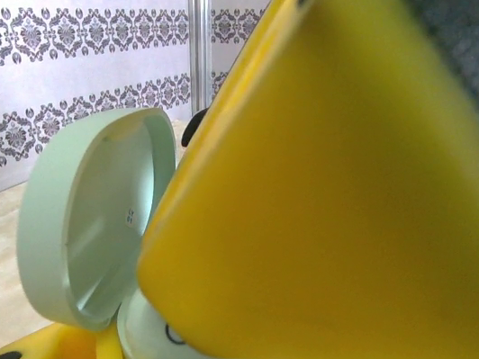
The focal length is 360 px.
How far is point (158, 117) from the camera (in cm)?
8.7
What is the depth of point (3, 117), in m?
0.488
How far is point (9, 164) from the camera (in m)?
0.510
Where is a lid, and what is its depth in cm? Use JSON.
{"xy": [101, 176], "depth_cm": 7.5}
